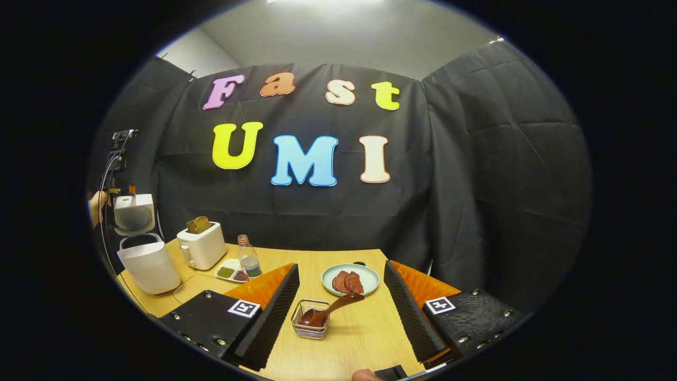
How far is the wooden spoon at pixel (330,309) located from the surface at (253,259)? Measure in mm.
The distance is about 293 millimeters.
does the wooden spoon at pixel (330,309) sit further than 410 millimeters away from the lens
Nope
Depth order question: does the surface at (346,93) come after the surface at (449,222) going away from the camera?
Yep
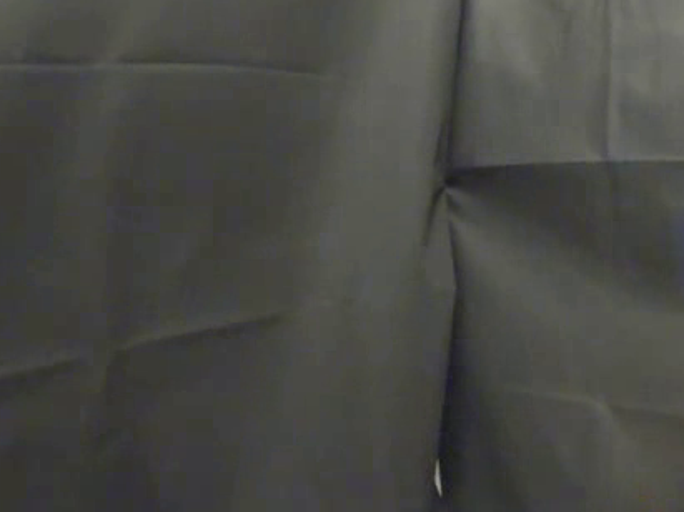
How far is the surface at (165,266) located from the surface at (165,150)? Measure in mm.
The distance is about 172 millimeters.
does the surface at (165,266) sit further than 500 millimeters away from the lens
Yep
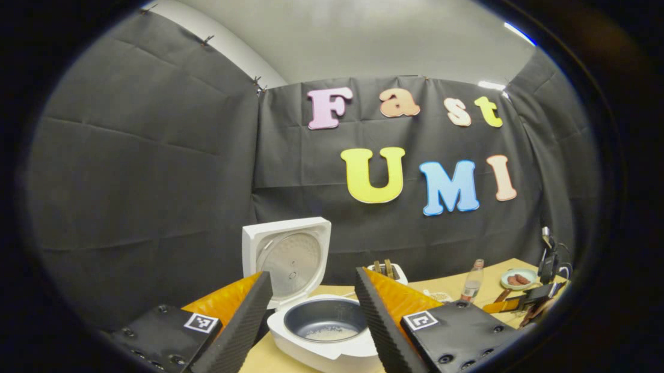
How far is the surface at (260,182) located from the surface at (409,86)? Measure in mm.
The distance is about 1198 millimeters.
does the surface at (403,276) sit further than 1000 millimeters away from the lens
Nope
